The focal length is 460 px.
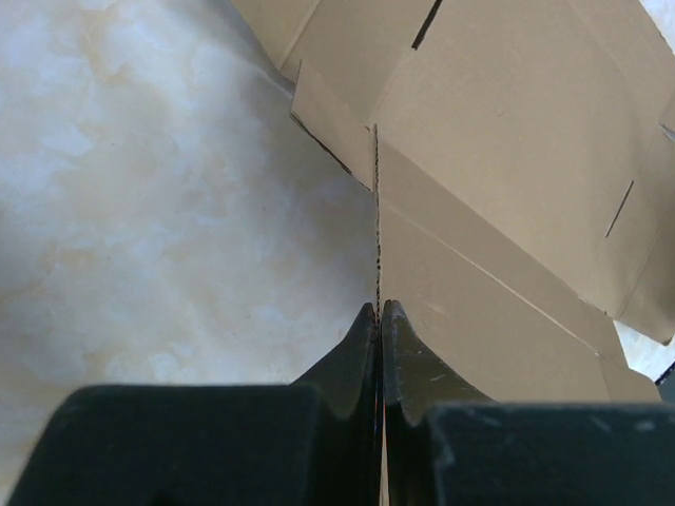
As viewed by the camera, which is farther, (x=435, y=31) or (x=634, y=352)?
(x=634, y=352)

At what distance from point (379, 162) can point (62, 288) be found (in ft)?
0.622

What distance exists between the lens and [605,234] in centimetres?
39.5

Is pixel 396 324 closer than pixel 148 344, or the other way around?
pixel 396 324

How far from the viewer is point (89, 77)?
243 mm

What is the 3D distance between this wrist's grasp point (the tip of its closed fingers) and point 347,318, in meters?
0.168

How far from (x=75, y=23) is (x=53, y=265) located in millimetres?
122

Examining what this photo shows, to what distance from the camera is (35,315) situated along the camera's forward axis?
25.0 centimetres

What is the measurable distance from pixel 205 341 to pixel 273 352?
0.142ft

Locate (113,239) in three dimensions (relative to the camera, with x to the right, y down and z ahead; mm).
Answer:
(-120, -7, 258)

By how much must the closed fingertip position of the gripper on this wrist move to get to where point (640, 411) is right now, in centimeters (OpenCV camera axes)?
(0.7, -0.8, -11.7)

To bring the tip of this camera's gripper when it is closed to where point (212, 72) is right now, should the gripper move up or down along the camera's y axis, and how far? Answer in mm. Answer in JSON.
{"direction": "up", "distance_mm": 121}

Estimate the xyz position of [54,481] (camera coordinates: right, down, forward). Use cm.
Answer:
(-1.9, 1.5, 3.2)

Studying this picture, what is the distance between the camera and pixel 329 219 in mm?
299

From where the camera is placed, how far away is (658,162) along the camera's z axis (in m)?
0.408

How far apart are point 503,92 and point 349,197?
143 mm

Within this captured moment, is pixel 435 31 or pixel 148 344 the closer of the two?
pixel 148 344

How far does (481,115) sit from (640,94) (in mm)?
186

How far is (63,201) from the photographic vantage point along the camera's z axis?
247 mm

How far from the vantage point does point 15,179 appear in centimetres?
23.9

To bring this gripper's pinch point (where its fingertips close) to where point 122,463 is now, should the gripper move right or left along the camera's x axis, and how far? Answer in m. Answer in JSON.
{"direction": "left", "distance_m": 0.030}

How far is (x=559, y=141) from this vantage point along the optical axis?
354 millimetres

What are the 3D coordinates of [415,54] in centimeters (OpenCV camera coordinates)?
(5.1, -13.1, 29.5)

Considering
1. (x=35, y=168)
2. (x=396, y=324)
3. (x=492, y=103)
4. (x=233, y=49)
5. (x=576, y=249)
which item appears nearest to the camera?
(x=396, y=324)

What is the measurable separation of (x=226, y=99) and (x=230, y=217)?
68 millimetres

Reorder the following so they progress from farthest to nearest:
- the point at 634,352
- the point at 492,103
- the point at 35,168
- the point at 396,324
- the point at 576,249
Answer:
the point at 634,352 → the point at 576,249 → the point at 492,103 → the point at 35,168 → the point at 396,324

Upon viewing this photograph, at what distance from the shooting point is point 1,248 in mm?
241
